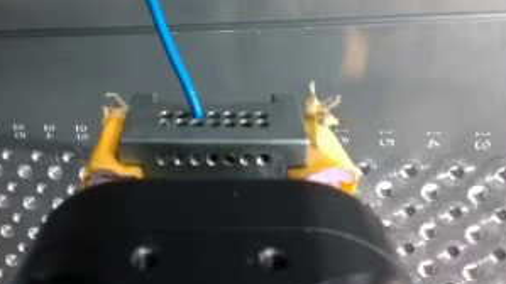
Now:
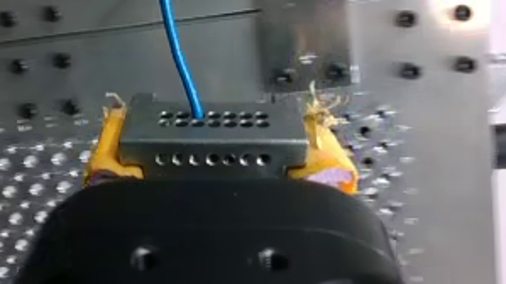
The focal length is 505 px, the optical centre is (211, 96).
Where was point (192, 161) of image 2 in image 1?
moved
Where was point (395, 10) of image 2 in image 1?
out of view
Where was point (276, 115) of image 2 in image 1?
on the gripper
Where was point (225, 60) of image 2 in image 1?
out of view
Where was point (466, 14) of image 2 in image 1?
out of view
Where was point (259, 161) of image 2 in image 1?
moved
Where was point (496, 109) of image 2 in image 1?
out of view
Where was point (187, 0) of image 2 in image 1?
out of view
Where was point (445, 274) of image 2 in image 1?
out of view
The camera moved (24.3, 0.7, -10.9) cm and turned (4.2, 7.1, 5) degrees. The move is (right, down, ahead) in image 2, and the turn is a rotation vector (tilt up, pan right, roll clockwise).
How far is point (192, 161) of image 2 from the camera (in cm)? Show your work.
In image 1: it moved, so can't triangulate
Estimated depth ≈ 11.6 cm
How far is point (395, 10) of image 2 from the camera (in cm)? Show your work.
In image 1: out of view, so can't triangulate
Estimated depth ≈ 29.5 cm
